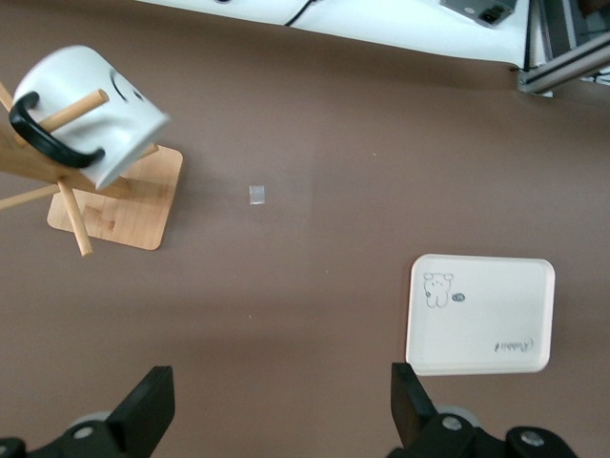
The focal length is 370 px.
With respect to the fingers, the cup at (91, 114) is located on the left.
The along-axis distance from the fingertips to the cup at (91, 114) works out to 127 mm.
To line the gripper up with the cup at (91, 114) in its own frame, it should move 155 mm left and 142 mm up.
